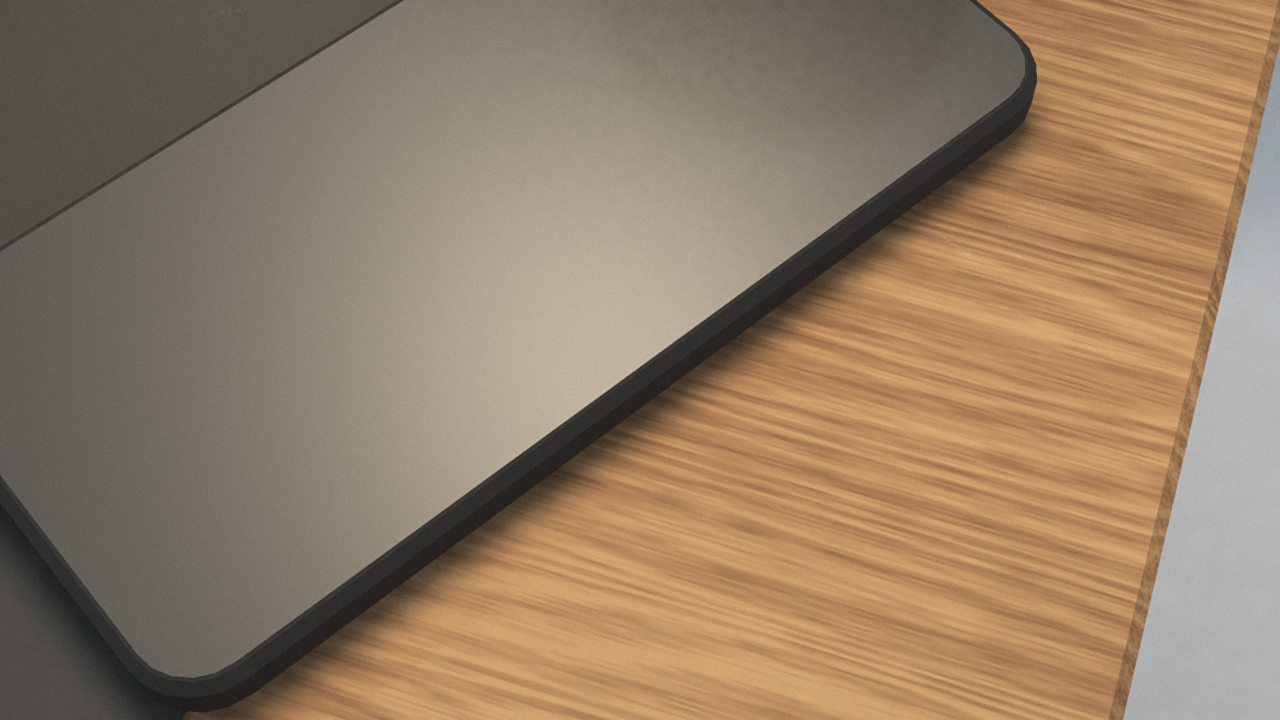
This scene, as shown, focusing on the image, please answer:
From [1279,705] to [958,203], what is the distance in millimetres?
689

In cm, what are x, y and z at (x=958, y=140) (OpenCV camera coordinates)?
(4.6, -3.2, 29.2)

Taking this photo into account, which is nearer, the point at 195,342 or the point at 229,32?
the point at 195,342

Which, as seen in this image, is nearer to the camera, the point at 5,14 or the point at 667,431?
the point at 667,431

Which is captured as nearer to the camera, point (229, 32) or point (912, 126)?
point (912, 126)

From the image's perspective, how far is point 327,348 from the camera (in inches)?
10.81

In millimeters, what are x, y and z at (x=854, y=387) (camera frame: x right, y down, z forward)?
(30, 4, 281)

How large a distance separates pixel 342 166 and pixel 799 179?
2.57 inches

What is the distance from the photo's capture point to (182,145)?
292 millimetres

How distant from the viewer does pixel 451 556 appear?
0.268 m

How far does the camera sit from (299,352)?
274 millimetres

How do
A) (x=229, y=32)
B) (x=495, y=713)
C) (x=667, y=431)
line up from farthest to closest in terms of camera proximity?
(x=229, y=32), (x=667, y=431), (x=495, y=713)

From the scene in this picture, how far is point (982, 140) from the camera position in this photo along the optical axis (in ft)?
0.966

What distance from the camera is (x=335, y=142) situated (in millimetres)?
292

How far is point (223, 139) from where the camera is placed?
292mm

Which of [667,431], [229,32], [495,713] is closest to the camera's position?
[495,713]

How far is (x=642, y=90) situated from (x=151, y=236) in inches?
2.89

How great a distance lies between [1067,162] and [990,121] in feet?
0.049

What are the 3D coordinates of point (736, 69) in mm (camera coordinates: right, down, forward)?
(14, -43, 298)

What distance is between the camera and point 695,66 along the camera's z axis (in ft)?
0.980

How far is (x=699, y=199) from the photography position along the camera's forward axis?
0.287 meters

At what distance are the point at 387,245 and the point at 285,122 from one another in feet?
0.088

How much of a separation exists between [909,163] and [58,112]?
12.8 centimetres
